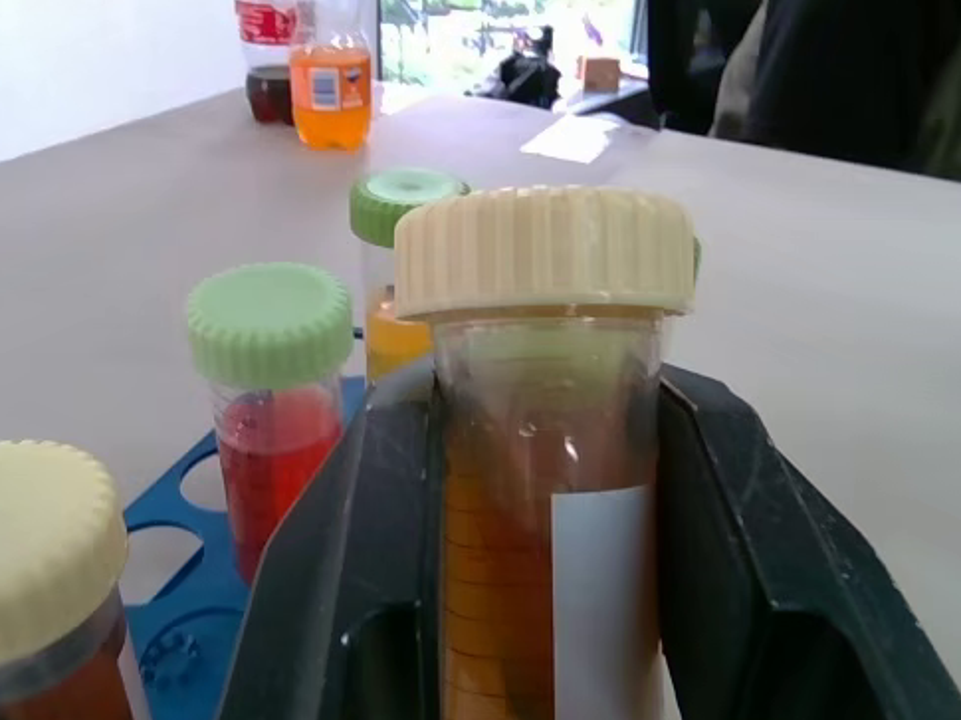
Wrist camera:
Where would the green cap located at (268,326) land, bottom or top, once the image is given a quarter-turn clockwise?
top
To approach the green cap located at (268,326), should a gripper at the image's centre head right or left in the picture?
left
